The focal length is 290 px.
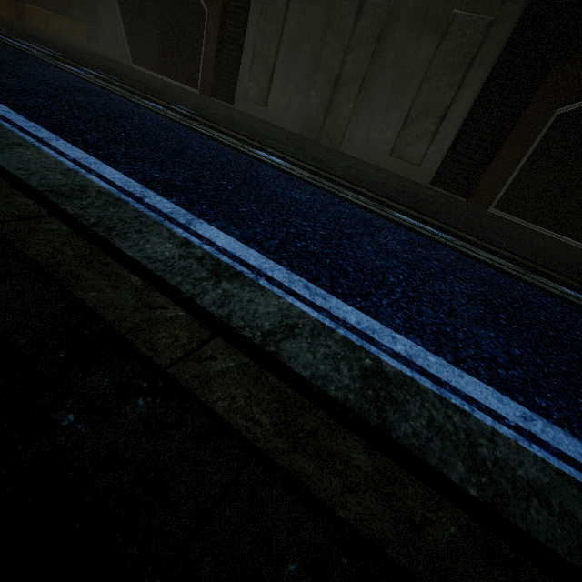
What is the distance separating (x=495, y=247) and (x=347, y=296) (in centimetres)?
391

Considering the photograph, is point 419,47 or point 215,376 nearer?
point 215,376

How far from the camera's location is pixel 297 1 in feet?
29.1

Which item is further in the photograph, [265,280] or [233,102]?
[233,102]

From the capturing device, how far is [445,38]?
750 cm

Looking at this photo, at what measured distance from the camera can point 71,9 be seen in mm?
16547

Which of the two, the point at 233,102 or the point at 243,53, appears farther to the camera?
the point at 233,102

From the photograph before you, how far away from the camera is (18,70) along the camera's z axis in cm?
487

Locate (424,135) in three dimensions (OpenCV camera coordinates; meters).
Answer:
(3.85, -4.51, 8.41)

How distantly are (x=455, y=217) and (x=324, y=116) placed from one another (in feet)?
20.4

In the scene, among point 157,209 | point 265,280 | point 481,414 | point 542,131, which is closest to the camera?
point 481,414

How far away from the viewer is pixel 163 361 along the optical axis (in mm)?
1084

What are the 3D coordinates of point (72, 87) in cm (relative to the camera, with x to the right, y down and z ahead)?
(-378, -352, 504)

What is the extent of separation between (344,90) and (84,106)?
24.9 ft

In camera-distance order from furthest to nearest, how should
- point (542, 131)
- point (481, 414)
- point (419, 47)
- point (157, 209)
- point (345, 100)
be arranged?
point (345, 100), point (419, 47), point (542, 131), point (157, 209), point (481, 414)

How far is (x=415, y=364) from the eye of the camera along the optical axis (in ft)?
5.12

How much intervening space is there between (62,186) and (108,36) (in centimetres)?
1661

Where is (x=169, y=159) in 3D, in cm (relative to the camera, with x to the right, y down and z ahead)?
(-137, -148, 328)

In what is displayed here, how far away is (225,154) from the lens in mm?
4359

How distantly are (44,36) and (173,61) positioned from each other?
17.6 ft

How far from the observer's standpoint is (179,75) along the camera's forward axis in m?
11.9

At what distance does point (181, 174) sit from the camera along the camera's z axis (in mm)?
2990

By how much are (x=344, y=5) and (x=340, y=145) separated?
3561 mm
